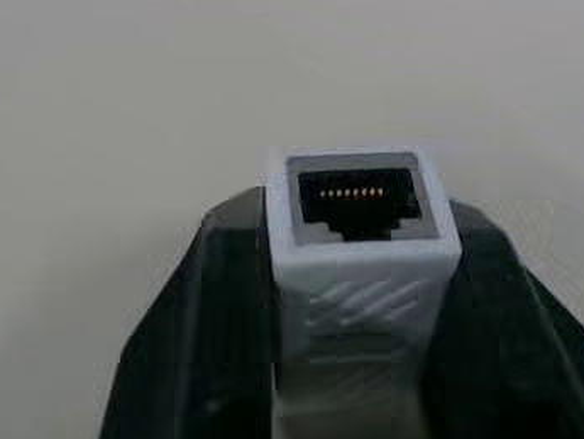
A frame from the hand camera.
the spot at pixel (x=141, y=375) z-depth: 6.3 centimetres.
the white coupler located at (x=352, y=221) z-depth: 7.6 centimetres.
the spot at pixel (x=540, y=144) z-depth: 11.9 centimetres.
